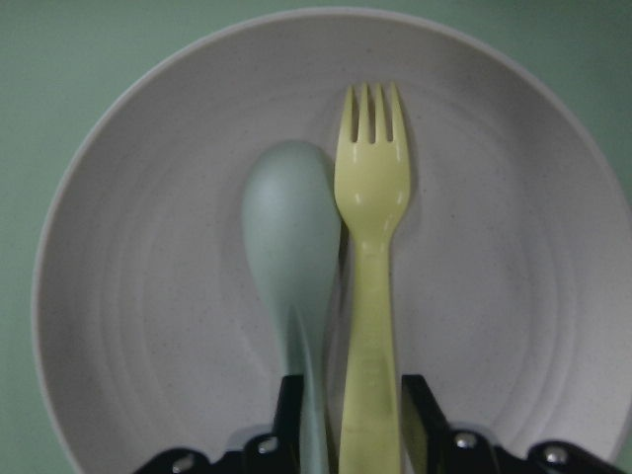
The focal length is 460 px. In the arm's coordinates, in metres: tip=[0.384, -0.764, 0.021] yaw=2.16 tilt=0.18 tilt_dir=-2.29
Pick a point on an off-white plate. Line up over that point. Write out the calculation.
Off-white plate: pixel (513, 297)
Where the gripper would land: (352, 402)
Offset right in the image ≈ 0.062 m
Offset up in the image ≈ 0.035 m
Image right, in the arm's axes = (cos(yaw), sin(yaw)) = (cos(2.16), sin(2.16)) = (-0.556, 0.831)
Image up, in the arm's axes = (-sin(yaw), cos(yaw)) = (-0.831, -0.556)
Move = offset right × image right + offset up × image up = 0.062 × (-0.556, 0.831) + 0.035 × (-0.831, -0.556) = (-0.064, 0.032) m
New position = tip + move = (0.384, -0.764) + (-0.064, 0.032) = (0.320, -0.732) m
Length of the move = √((-0.064)² + 0.032²) = 0.072 m
Lined up to begin with (within 0.02 m)? 0.072 ≥ 0.02, so no
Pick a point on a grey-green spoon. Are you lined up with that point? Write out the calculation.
Grey-green spoon: pixel (291, 227)
Where the gripper would land: (352, 402)
Offset right in the image ≈ -0.019 m
Offset up in the image ≈ 0.062 m
Image right, in the arm's axes = (cos(yaw), sin(yaw)) = (cos(2.16), sin(2.16)) = (-0.556, 0.831)
Image up, in the arm's axes = (-sin(yaw), cos(yaw)) = (-0.831, -0.556)
Move = offset right × image right + offset up × image up = -0.019 × (-0.556, 0.831) + 0.062 × (-0.831, -0.556) = (-0.041, -0.050) m
New position = tip + move = (0.384, -0.764) + (-0.041, -0.050) = (0.343, -0.814) m
Length of the move = √((-0.041)² + (-0.050)²) = 0.065 m
Lined up (within 0.02 m)? 0.065 ≥ 0.02, so no
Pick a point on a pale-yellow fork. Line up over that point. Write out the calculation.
Pale-yellow fork: pixel (373, 197)
Where the gripper would land: (352, 402)
Offset right in the image ≈ 0.010 m
Offset up in the image ≈ 0.072 m
Image right, in the arm's axes = (cos(yaw), sin(yaw)) = (cos(2.16), sin(2.16)) = (-0.556, 0.831)
Image up, in the arm's axes = (-sin(yaw), cos(yaw)) = (-0.831, -0.556)
Move = offset right × image right + offset up × image up = 0.010 × (-0.556, 0.831) + 0.072 × (-0.831, -0.556) = (-0.065, -0.032) m
New position = tip + move = (0.384, -0.764) + (-0.065, -0.032) = (0.319, -0.796) m
Length of the move = √((-0.065)² + (-0.032)²) = 0.072 m
Lined up to begin with (within 0.02 m)? 0.072 ≥ 0.02, so no
